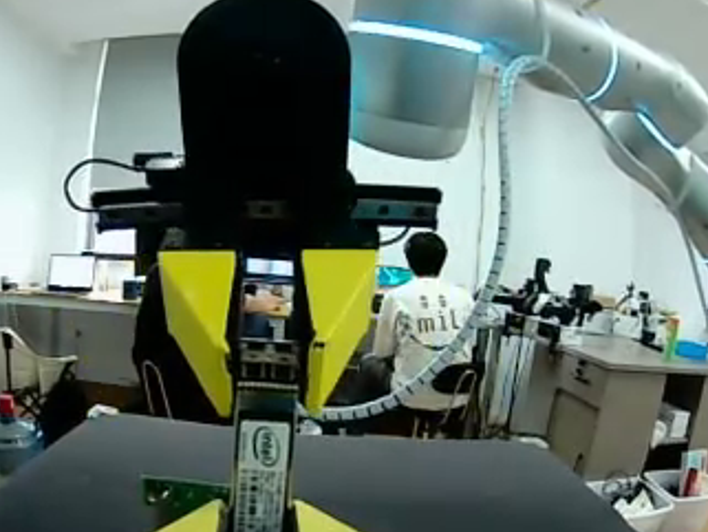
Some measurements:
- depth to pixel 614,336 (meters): 2.592
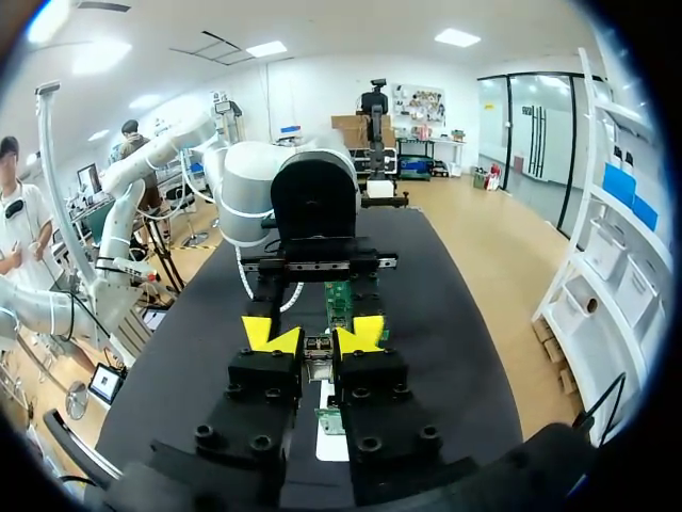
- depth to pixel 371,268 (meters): 0.182
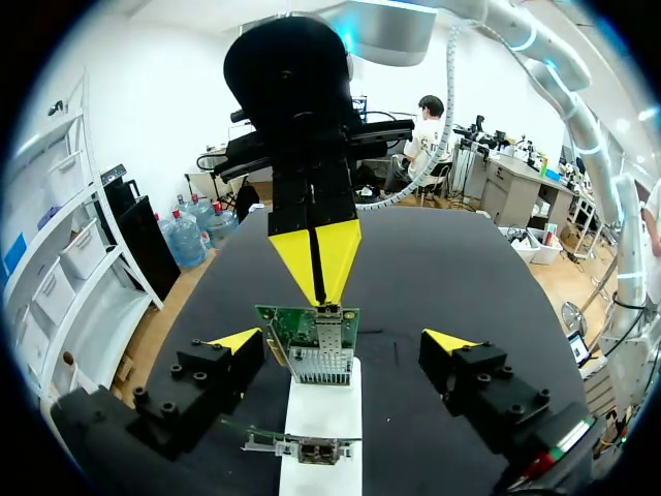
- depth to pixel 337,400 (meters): 0.195
